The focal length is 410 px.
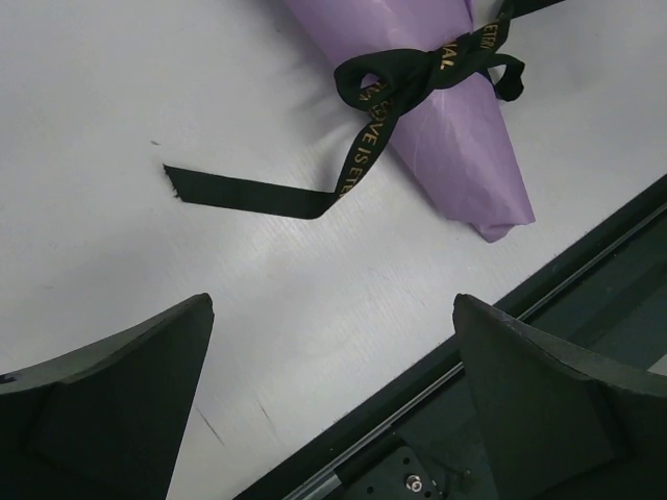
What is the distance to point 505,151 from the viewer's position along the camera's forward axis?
326 mm

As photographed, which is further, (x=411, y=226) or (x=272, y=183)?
(x=411, y=226)

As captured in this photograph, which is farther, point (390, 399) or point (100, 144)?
point (390, 399)

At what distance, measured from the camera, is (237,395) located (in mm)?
330

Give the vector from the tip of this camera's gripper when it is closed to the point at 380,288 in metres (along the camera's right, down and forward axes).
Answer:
(0.041, 0.010, 0.208)

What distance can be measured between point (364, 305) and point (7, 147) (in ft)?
0.948

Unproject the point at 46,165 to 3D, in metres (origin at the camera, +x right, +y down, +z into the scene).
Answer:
(-0.207, -0.065, 0.288)

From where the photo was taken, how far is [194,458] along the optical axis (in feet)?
1.061

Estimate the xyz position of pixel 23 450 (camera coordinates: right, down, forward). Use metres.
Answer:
(-0.047, 0.029, 0.061)

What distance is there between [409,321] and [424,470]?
137 mm

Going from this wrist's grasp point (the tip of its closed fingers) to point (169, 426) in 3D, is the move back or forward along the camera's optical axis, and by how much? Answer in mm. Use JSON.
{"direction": "back", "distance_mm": 38}

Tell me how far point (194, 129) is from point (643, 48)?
17.96 inches

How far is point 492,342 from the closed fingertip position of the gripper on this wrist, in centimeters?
5.8

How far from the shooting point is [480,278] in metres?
0.383

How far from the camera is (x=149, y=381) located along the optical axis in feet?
0.329

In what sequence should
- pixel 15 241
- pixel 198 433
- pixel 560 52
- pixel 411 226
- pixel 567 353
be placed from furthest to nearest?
pixel 560 52 → pixel 411 226 → pixel 198 433 → pixel 15 241 → pixel 567 353

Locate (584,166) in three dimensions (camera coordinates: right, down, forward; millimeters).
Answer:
(249, -91, 407)

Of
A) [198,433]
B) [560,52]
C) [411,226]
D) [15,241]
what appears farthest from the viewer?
[560,52]

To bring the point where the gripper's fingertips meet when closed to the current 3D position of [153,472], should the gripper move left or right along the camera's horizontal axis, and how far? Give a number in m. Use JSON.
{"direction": "left", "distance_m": 0.045}

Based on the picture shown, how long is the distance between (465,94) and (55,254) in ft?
1.057

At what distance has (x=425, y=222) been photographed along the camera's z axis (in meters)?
0.366

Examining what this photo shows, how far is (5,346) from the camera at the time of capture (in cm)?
28.6

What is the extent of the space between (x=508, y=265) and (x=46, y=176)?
1.281ft

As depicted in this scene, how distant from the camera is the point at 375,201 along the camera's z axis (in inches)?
13.90

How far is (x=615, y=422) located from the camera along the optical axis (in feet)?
0.209

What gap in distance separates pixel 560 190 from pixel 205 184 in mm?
333
